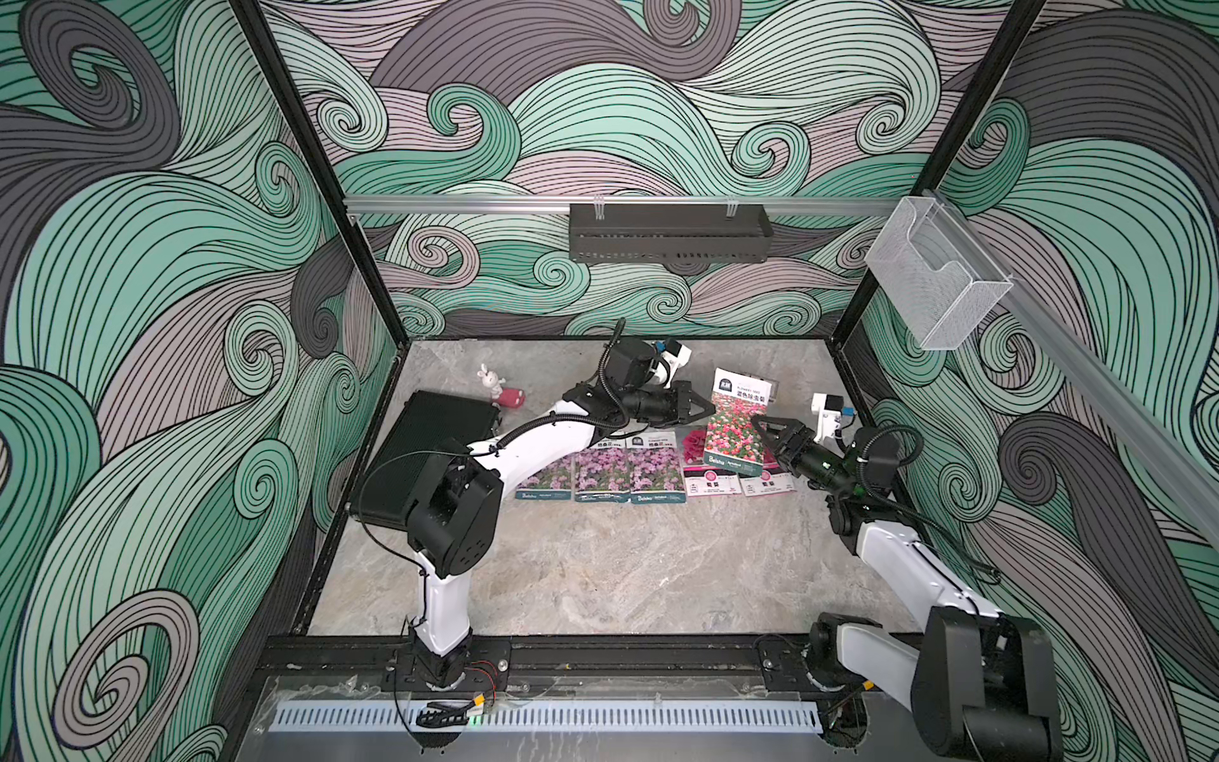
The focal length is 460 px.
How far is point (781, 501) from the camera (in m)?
0.936
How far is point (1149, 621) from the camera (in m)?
0.573
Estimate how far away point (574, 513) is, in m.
0.918
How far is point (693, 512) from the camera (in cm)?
92.9
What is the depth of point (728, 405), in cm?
81.0
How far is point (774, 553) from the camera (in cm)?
86.8
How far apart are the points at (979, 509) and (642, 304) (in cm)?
80.7
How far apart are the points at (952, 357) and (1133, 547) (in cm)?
39.6
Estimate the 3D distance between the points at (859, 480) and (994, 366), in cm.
39.2
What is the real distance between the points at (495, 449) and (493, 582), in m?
0.429
